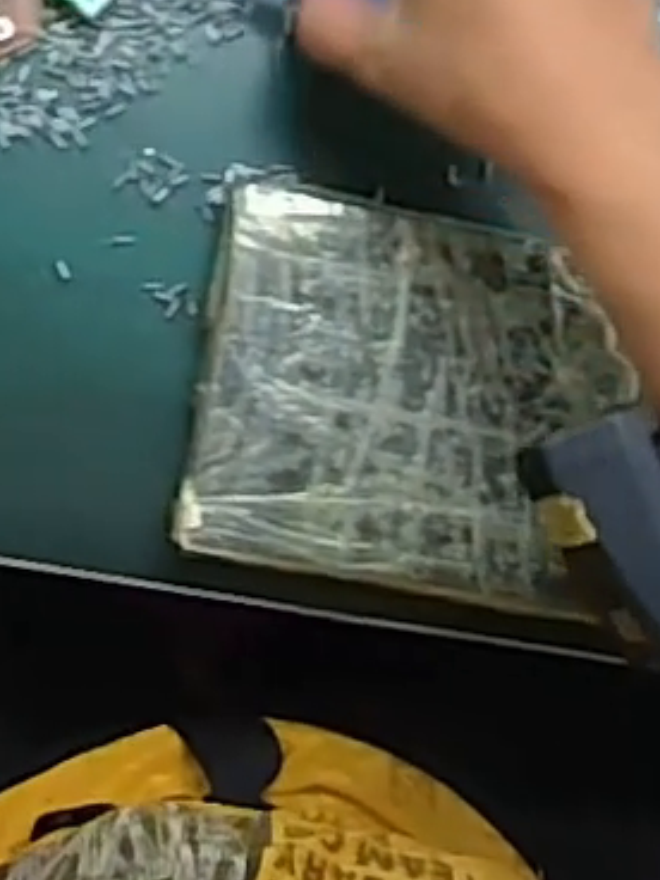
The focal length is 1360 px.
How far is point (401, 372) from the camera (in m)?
0.440
